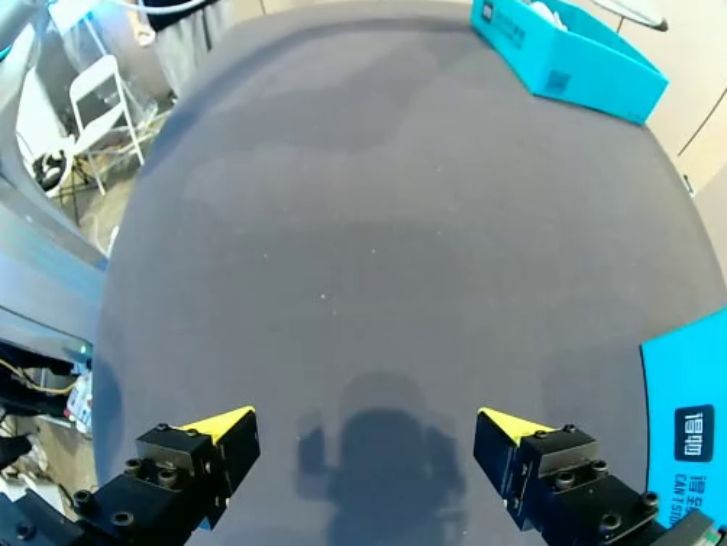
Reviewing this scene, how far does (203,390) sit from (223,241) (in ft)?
0.512

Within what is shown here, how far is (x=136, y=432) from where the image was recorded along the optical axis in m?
0.223

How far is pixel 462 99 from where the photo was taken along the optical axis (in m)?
0.379

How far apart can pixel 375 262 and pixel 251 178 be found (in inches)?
7.40

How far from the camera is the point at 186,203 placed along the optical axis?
333mm

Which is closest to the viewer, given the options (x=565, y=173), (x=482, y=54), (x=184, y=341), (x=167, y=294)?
(x=184, y=341)

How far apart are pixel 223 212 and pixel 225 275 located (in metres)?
0.083

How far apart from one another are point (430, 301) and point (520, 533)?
0.775ft

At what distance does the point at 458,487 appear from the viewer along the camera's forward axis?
0.195 metres

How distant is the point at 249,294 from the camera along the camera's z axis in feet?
0.906

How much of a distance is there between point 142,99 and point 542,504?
2874 mm

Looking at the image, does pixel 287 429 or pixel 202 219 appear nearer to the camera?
pixel 287 429

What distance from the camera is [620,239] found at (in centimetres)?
27.5

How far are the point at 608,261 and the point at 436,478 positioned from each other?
295mm

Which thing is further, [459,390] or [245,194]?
[245,194]

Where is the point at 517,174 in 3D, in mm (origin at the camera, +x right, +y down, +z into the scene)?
(181, -121, 316)

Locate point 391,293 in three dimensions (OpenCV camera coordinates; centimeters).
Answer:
(2.5, 1.8, 26.7)

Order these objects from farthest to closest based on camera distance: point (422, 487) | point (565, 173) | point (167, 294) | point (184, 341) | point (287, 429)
point (565, 173), point (167, 294), point (184, 341), point (287, 429), point (422, 487)

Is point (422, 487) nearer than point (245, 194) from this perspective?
Yes

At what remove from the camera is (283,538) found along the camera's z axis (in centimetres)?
18.3

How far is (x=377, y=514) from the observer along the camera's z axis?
190 millimetres

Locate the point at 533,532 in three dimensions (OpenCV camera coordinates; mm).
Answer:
(154, 227, 165)

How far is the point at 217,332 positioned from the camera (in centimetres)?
26.3
